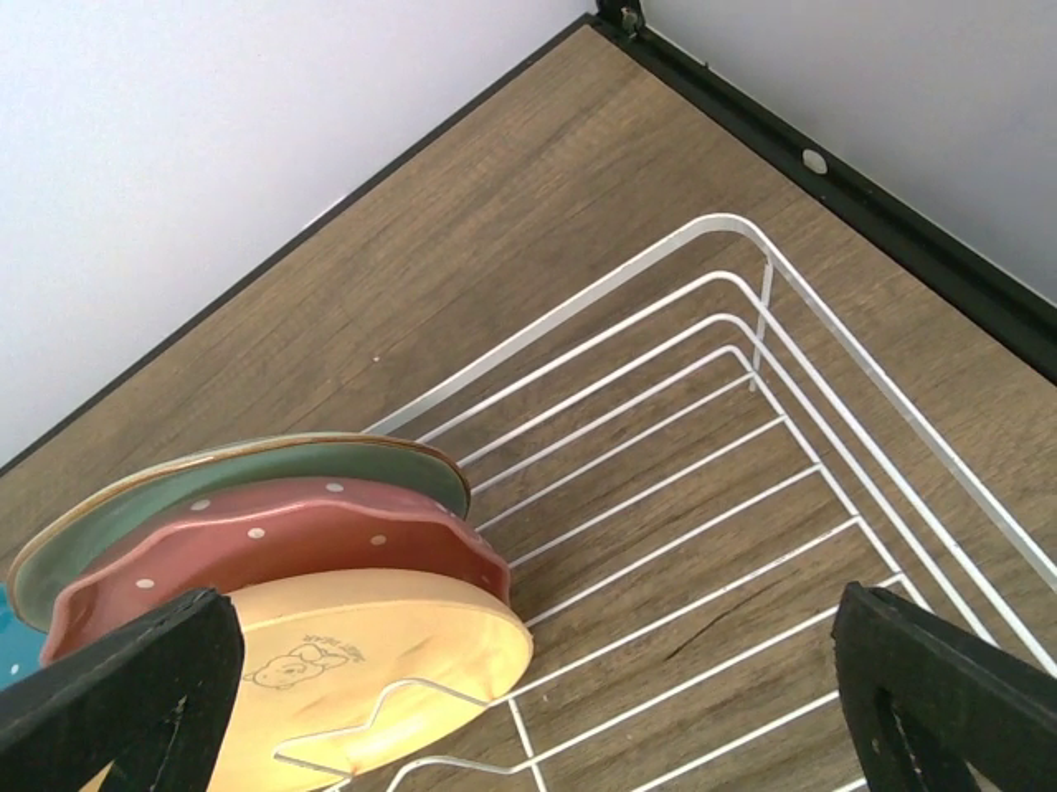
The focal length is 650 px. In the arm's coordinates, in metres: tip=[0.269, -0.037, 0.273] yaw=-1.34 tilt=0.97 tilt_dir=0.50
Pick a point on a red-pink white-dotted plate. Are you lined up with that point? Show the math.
Red-pink white-dotted plate: pixel (261, 532)
Where the gripper would land if it went straight down: (733, 701)
Offset right in the image ≈ -0.142 m
Offset up in the image ≈ 0.052 m
Image right, in the arm's axes = (cos(yaw), sin(yaw)) = (cos(-1.34), sin(-1.34)) = (0.229, -0.973)
Image up, in the arm's axes = (-sin(yaw), cos(yaw)) = (0.973, 0.229)
Move = offset right × image right + offset up × image up = -0.142 × (0.229, -0.973) + 0.052 × (0.973, 0.229) = (0.018, 0.150) m
Target = tip + move = (0.269, -0.037) + (0.018, 0.150) = (0.287, 0.113) m
Length of the move = √(0.018² + 0.150²) = 0.151 m
Lined up (within 0.02 m)? 0.151 ≥ 0.02, so no
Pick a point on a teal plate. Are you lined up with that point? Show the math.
Teal plate: pixel (63, 548)
Where the gripper would land if it went straight down: (733, 701)
Offset right in the image ≈ -0.209 m
Offset up in the image ≈ 0.045 m
Image right, in the arm's axes = (cos(yaw), sin(yaw)) = (cos(-1.34), sin(-1.34)) = (0.229, -0.973)
Image up, in the arm's axes = (-sin(yaw), cos(yaw)) = (0.973, 0.229)
Move = offset right × image right + offset up × image up = -0.209 × (0.229, -0.973) + 0.045 × (0.973, 0.229) = (-0.004, 0.214) m
Target = tip + move = (0.269, -0.037) + (-0.004, 0.214) = (0.265, 0.177) m
Length of the move = √((-0.004)² + 0.214²) = 0.214 m
Lined up (within 0.02 m)? 0.214 ≥ 0.02, so no
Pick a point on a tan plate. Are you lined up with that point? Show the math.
Tan plate: pixel (332, 636)
Where the gripper would land if it went straight down: (733, 701)
Offset right in the image ≈ -0.146 m
Offset up in the image ≈ 0.022 m
Image right, in the arm's axes = (cos(yaw), sin(yaw)) = (cos(-1.34), sin(-1.34)) = (0.229, -0.973)
Image up, in the arm's axes = (-sin(yaw), cos(yaw)) = (0.973, 0.229)
Move = offset right × image right + offset up × image up = -0.146 × (0.229, -0.973) + 0.022 × (0.973, 0.229) = (-0.012, 0.147) m
Target = tip + move = (0.269, -0.037) + (-0.012, 0.147) = (0.257, 0.110) m
Length of the move = √((-0.012)² + 0.147²) = 0.147 m
Lined up (within 0.02 m)? 0.147 ≥ 0.02, so no
